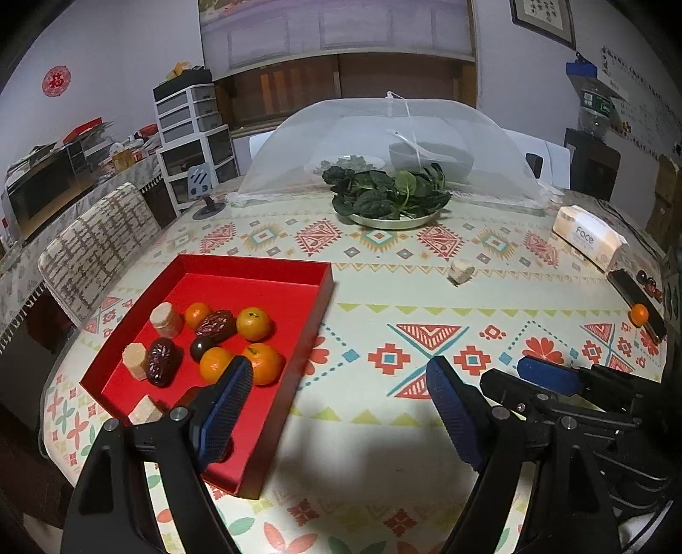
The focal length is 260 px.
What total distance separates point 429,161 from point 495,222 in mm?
160

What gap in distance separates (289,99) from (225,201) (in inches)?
47.53

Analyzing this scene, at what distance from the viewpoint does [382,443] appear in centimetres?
16.7

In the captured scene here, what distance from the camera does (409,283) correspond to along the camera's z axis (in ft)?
0.970

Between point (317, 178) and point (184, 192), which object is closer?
point (317, 178)

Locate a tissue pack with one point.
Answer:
(590, 237)

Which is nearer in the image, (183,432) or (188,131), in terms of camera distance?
(183,432)

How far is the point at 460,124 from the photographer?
0.439 meters

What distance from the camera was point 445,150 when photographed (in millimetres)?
464

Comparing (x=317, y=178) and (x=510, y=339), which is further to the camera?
(x=317, y=178)

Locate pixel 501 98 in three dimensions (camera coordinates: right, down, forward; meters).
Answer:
(0.903, -1.054, 0.958)

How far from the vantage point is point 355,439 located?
6.74 inches

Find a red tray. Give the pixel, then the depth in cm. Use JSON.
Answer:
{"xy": [294, 273], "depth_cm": 29.5}

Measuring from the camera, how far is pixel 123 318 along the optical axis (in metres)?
0.234

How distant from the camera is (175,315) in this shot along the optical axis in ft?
0.826

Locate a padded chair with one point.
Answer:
(98,243)

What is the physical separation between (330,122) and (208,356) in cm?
53.1

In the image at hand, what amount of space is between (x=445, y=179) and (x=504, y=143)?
17.2cm

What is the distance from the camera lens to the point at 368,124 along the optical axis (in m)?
0.502

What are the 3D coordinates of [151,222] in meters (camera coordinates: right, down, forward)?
(-0.577, -0.199, 0.631)

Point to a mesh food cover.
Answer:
(384, 128)
